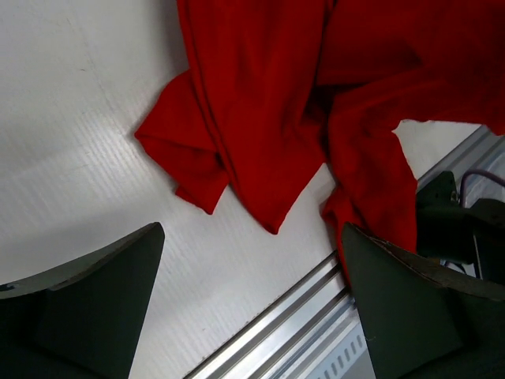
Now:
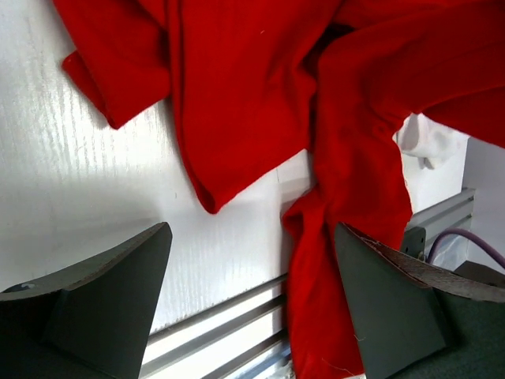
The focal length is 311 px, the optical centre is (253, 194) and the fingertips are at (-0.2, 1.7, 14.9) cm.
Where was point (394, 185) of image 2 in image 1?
[397, 167]
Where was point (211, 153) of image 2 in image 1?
[263, 200]
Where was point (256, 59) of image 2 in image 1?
[271, 130]
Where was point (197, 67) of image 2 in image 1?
[240, 161]
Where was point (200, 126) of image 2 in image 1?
[252, 189]
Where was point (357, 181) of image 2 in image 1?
[368, 173]
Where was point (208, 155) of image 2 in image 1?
[262, 202]
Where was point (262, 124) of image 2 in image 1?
[288, 165]
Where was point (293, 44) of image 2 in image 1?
[292, 110]
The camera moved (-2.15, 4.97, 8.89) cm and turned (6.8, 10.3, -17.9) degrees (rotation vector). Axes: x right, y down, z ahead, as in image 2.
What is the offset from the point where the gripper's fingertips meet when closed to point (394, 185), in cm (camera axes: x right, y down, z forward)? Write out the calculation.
Match in image 1: (397, 167)
Lens distortion: small
With the camera's turn undone = (397, 167) rotated by (-6.8, -10.3, 17.9) degrees = (331, 239)
Parallax in x = 331 − 394 = -63 px
Pixels from centre = 331 − 253 = 78 px
Depth = (focal length × move right − pixels from centre × move ahead) / parallax = (311 × (-2.15) − 78 × 8.89) / (-63) = (-668.65 − 693.42) / (-63) = -1362.07 / (-63) = 21.6 cm
Right of the camera = (x − centre x) × depth / focal length = (394 − 253) × 21.6 / 311 = 9.8 cm
Down from the camera = (y − centre y) × depth / focal length = (185 − 194) × 21.6 / 311 = -0.6 cm
From the fingertips = (right, down, depth) − fingertips = (9.8, -0.6, 21.6) − (-0.2, 1.7, 14.9) = (10.0, -2.3, 6.7) cm
Is that point where the fingertips would close? no
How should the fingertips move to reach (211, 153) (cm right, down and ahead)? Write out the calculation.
Match in image 1: (263, 200)
Lens distortion: small
With the camera's turn undone = (263, 200) rotated by (-6.8, -10.3, 17.9) degrees = (199, 231)
Parallax in y = 231 − 153 = 78 px
Pixels from centre = 231 − 194 = 37 px
Depth = (focal length × move down − pixels from centre × move ahead) / parallax = (311 × 4.97 − 37 × 8.89) / 78 = (1545.67 − 328.93) / 78 = 1216.74 / 78 = 15.6 cm
Right of the camera = (x − centre x) × depth / focal length = (211 − 253) × 15.6 / 311 = -2.1 cm
Down from the camera = (y − centre y) × depth / focal length = (153 − 194) × 15.6 / 311 = -2.1 cm
From the fingertips = (right, down, depth) − fingertips = (-2.1, -2.1, 15.6) − (-0.2, 1.7, 14.9) = (-1.9, -3.8, 0.7) cm
Is that point where the fingertips would close? no
